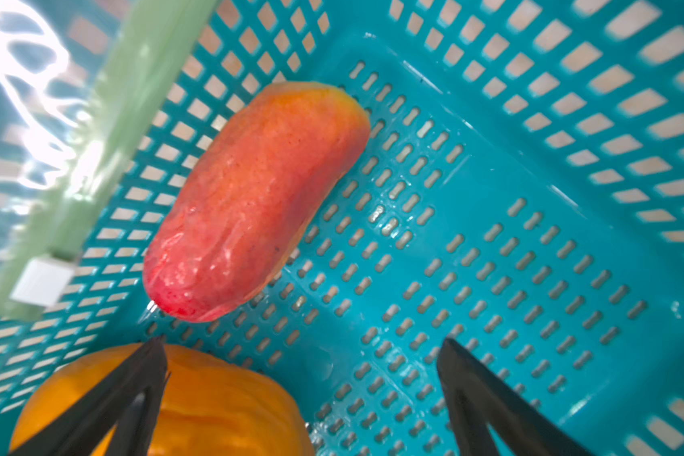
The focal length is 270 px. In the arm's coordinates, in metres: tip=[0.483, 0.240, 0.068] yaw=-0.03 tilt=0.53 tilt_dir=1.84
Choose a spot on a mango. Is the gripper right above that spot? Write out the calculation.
Mango: at (288, 146)
Spot straight below the gripper: (321, 313)
Error right in the image ≈ -0.009 m
Error up in the image ≈ 0.072 m
Image right, in the arm's axes = (cos(yaw), sin(yaw)) = (cos(-0.03), sin(-0.03)) = (1.000, -0.030)
Image up, in the arm's axes = (-sin(yaw), cos(yaw)) = (0.030, 1.000)
Move = error right * image right + error up * image up = -0.009 * (1.000, -0.030) + 0.072 * (0.030, 1.000) = (-0.007, 0.072) m
New position = tip + move = (0.483, 0.240) + (-0.007, 0.072) = (0.476, 0.312) m
Length of the move = sqrt((-0.007)^2 + 0.072^2) = 0.072 m
Lined up (within 0.02 m)? 0.072 >= 0.02, so no
